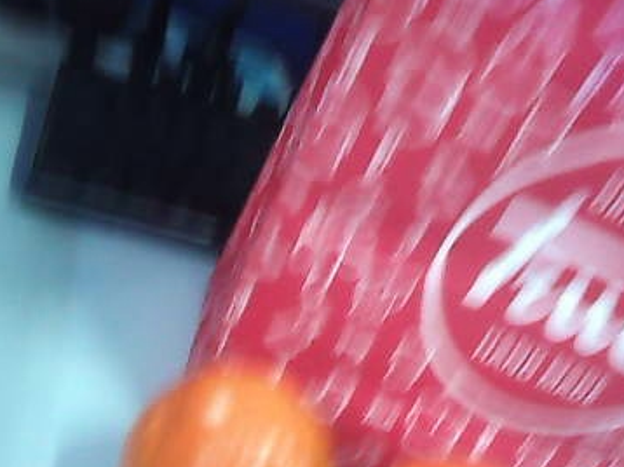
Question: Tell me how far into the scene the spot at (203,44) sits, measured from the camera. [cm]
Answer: 54.7

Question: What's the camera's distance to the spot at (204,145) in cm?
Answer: 46.7

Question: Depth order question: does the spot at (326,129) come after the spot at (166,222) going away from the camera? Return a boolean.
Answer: false

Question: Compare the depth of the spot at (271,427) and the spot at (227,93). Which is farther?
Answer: spot at (227,93)

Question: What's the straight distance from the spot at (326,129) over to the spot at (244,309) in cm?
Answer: 7.9

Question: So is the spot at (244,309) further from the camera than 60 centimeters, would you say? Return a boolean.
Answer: false

